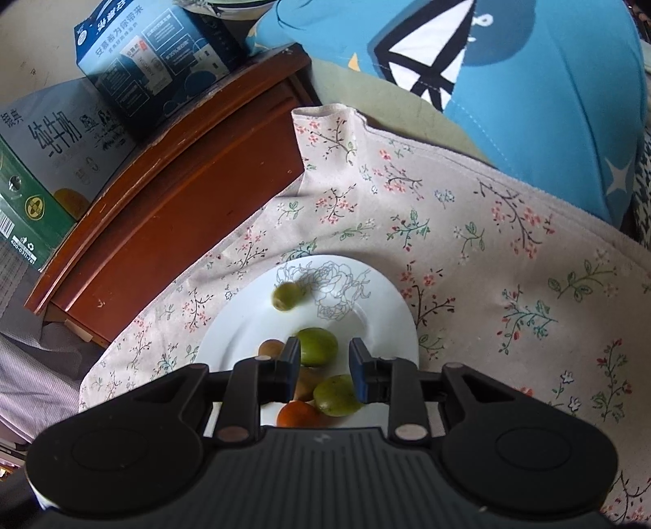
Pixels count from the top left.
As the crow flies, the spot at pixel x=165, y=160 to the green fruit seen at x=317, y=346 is 9.5 inches.
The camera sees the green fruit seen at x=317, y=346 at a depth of 8.1 inches.
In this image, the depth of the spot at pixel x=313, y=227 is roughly 12.8 inches.
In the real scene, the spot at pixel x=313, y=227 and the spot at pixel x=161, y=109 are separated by 15.1 inches, point to point.
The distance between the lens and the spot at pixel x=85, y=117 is 12.9 inches.
